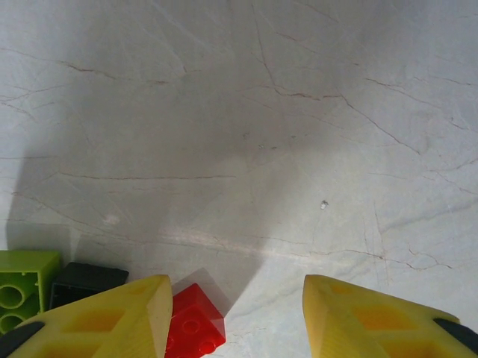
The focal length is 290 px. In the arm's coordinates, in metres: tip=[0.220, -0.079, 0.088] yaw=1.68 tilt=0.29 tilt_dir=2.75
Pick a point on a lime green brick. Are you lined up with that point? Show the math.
Lime green brick: pixel (22, 280)
Spot straight below the gripper: (217, 216)
Offset right in the image ~ -0.097 m
Offset up in the image ~ -0.022 m
Image right, in the arm's axes = (cos(yaw), sin(yaw)) = (cos(1.68), sin(1.68)) = (-0.109, 0.994)
Image up, in the arm's axes = (-sin(yaw), cos(yaw)) = (-0.994, -0.109)
Move = offset right * image right + offset up * image up = -0.097 * (-0.109, 0.994) + (-0.022) * (-0.994, -0.109) = (0.032, -0.094) m
Goal = tip + move = (0.220, -0.079) + (0.032, -0.094) = (0.252, -0.173) m
Length of the move = sqrt(0.032**2 + (-0.094)**2) = 0.099 m
Lined up (within 0.02 m)? 0.099 >= 0.02, so no
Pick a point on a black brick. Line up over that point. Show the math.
Black brick: pixel (86, 280)
Spot straight below the gripper: (217, 216)
Offset right in the image ~ -0.068 m
Offset up in the image ~ -0.024 m
Image right, in the arm's axes = (cos(yaw), sin(yaw)) = (cos(1.68), sin(1.68)) = (-0.109, 0.994)
Image up, in the arm's axes = (-sin(yaw), cos(yaw)) = (-0.994, -0.109)
Move = offset right * image right + offset up * image up = -0.068 * (-0.109, 0.994) + (-0.024) * (-0.994, -0.109) = (0.031, -0.065) m
Goal = tip + move = (0.220, -0.079) + (0.031, -0.065) = (0.251, -0.144) m
Length of the move = sqrt(0.031**2 + (-0.065)**2) = 0.072 m
Already lined up (within 0.02 m)? 0.072 >= 0.02, so no
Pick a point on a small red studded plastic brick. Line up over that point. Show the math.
Small red studded plastic brick: pixel (193, 324)
Spot straight below the gripper: (217, 216)
Offset right in the image ~ -0.016 m
Offset up in the image ~ -0.057 m
Image right, in the arm's axes = (cos(yaw), sin(yaw)) = (cos(1.68), sin(1.68)) = (-0.109, 0.994)
Image up, in the arm's axes = (-sin(yaw), cos(yaw)) = (-0.994, -0.109)
Move = offset right * image right + offset up * image up = -0.016 * (-0.109, 0.994) + (-0.057) * (-0.994, -0.109) = (0.058, -0.010) m
Goal = tip + move = (0.220, -0.079) + (0.058, -0.010) = (0.278, -0.089) m
Length of the move = sqrt(0.058**2 + (-0.010)**2) = 0.059 m
Already lined up (within 0.02 m)? 0.059 >= 0.02, so no
